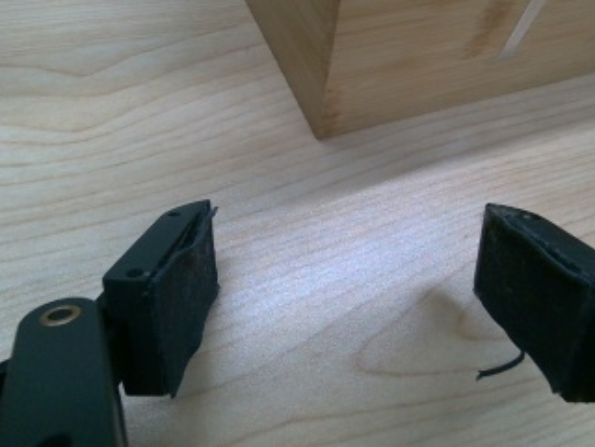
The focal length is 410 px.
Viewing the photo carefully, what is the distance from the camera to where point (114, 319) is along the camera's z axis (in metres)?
0.064

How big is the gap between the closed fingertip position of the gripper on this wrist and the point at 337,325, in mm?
25

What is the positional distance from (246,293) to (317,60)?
0.066 m

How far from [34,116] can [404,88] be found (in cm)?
11.7

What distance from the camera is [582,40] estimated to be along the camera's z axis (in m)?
0.136

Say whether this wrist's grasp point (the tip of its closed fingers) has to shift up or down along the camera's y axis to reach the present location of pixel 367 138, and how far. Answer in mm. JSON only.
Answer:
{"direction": "up", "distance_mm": 30}

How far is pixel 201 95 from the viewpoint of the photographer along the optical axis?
138mm

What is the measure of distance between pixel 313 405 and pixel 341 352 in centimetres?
1.4

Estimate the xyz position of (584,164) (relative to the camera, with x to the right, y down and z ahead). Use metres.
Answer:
(0.098, -0.020, 0.134)

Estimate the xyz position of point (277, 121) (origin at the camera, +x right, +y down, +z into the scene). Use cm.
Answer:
(-0.6, -3.4, 13.4)

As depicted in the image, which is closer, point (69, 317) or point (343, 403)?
point (69, 317)

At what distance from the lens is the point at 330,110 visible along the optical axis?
12.1 centimetres

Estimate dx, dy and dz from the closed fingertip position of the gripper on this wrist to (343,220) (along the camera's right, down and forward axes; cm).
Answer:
(0.1, -0.3, 0.6)

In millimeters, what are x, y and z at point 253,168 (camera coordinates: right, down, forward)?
(-13, -17, 124)

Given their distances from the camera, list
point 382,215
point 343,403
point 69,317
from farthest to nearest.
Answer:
1. point 382,215
2. point 343,403
3. point 69,317

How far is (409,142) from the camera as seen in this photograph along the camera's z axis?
133 mm

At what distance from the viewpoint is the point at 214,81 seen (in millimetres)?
141

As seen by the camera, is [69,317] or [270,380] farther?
[270,380]

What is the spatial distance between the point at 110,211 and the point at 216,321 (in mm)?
44

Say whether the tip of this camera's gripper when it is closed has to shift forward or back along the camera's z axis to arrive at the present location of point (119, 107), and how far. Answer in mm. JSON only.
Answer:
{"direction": "forward", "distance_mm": 22}

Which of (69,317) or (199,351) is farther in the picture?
(199,351)

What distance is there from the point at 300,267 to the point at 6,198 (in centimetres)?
8.5

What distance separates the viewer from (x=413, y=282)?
0.110 metres

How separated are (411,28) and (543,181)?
0.068 m

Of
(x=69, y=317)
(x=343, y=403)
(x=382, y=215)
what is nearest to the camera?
(x=69, y=317)

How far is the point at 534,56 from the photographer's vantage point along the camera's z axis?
13.4cm

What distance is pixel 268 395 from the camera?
0.308 feet
